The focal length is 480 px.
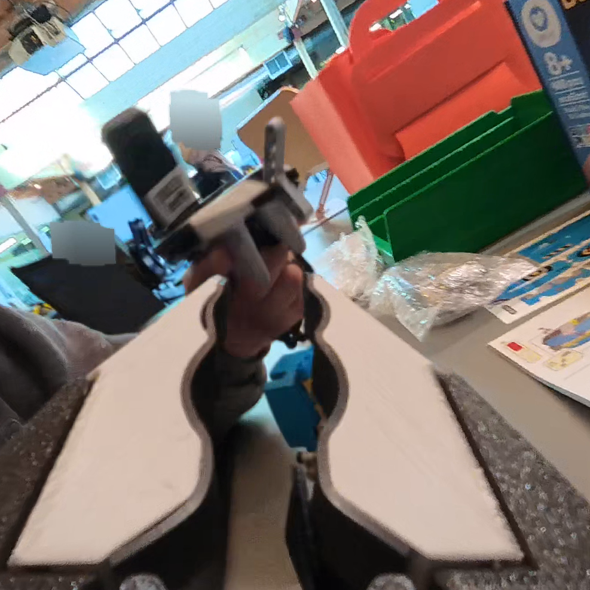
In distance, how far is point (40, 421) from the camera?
0.263 feet

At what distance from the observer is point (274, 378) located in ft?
0.928

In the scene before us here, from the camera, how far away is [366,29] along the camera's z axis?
725mm

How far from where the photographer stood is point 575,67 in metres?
0.452

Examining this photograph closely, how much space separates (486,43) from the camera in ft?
2.397

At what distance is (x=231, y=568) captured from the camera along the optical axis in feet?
1.056

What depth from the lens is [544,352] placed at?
35.8 cm

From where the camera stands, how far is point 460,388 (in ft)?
0.300
